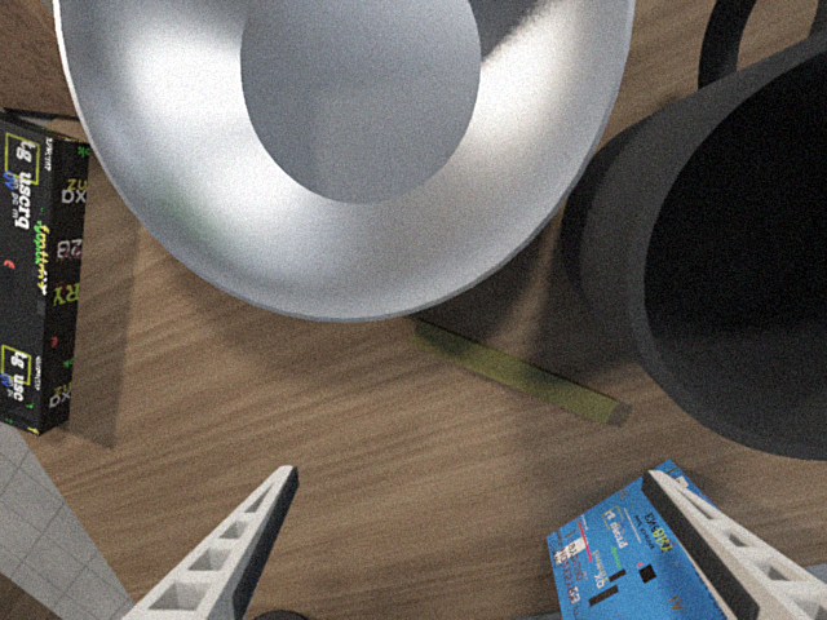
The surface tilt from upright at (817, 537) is 90°.
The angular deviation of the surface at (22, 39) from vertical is 38°.
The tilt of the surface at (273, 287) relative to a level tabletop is 57°.
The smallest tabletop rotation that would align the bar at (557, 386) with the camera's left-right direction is 21°.
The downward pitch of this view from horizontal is 72°.
